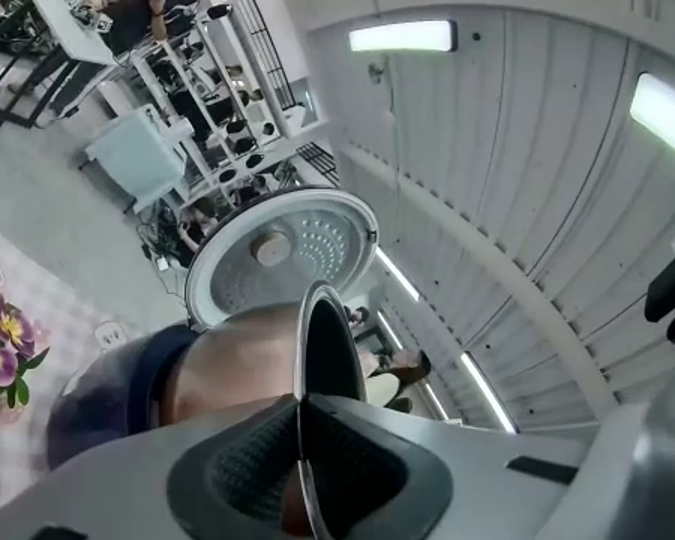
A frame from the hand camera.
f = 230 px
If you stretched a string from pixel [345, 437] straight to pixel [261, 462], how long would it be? About 3.4 centimetres.
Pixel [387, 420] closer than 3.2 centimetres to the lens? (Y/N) N.
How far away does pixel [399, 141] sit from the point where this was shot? About 315.9 centimetres.
